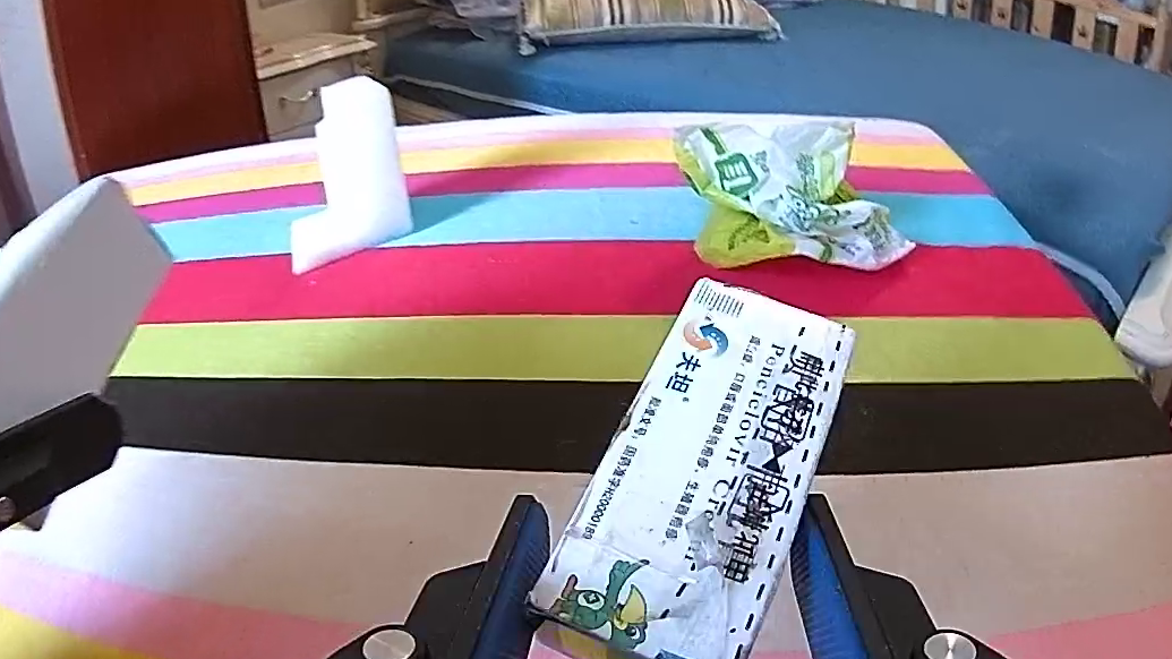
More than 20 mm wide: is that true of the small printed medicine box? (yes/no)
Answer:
yes
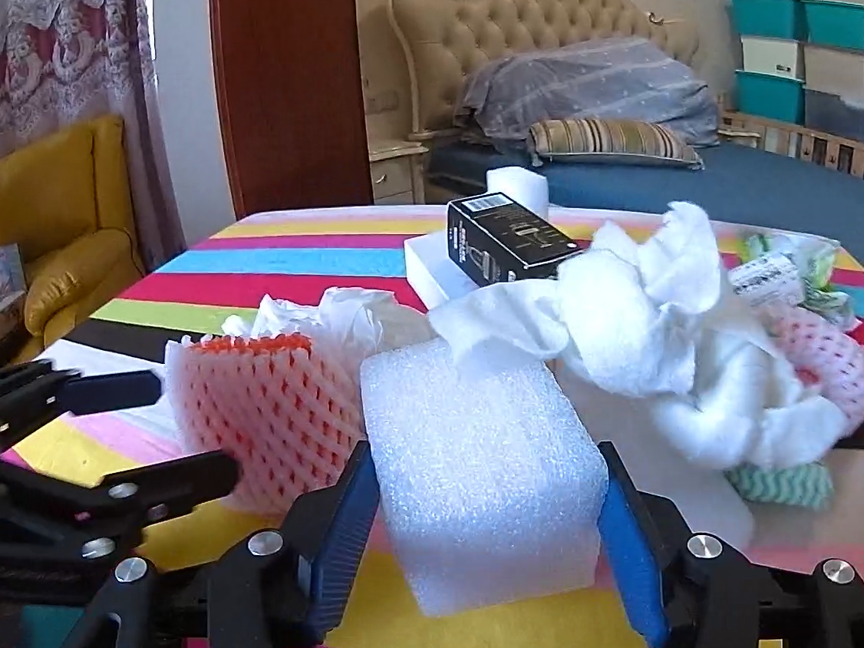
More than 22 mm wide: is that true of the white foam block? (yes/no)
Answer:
yes
